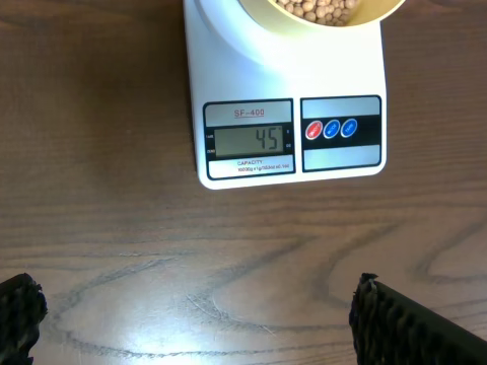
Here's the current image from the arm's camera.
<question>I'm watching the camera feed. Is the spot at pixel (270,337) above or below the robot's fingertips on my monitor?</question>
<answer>Below.</answer>
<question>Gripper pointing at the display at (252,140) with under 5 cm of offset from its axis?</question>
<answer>Yes.</answer>
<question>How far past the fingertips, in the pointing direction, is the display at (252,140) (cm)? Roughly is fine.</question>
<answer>16 cm.</answer>
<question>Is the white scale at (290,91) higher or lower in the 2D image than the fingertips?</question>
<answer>Higher.</answer>
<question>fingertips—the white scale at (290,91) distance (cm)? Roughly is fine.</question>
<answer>19 cm.</answer>
